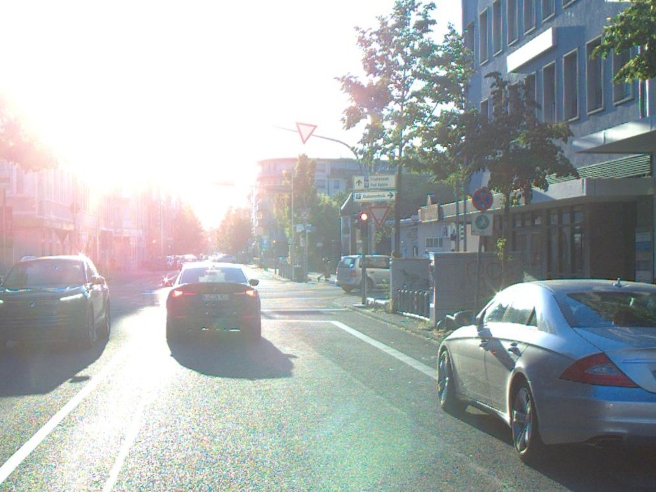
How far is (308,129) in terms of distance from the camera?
36.8 metres

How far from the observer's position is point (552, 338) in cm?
821

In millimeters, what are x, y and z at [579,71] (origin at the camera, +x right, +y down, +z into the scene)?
(6718, -4457, 28811)

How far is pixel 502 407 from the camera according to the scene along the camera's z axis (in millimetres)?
9784

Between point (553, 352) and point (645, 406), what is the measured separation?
901mm

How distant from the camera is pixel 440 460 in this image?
838cm

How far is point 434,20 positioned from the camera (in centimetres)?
3169

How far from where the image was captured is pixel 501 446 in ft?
29.8

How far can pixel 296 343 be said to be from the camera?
19.6m

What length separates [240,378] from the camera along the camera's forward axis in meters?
13.7

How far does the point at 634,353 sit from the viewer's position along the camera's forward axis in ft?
24.9

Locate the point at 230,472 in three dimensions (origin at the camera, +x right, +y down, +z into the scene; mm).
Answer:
(-697, 1547, 7496)

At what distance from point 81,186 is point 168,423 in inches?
2725

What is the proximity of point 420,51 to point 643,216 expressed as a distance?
29.1 feet

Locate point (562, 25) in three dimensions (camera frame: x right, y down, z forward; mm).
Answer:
(6557, -5878, 30079)

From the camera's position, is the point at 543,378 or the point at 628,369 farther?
the point at 543,378

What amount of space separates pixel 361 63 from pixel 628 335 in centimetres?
2461

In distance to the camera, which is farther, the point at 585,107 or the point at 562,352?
the point at 585,107

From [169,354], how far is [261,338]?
149 inches

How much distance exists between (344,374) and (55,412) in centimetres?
485

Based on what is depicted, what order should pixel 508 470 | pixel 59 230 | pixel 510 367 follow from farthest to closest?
1. pixel 59 230
2. pixel 510 367
3. pixel 508 470

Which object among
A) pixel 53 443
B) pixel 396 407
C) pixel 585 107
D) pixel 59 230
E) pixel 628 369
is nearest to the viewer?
pixel 628 369

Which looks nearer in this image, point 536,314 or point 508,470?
point 508,470
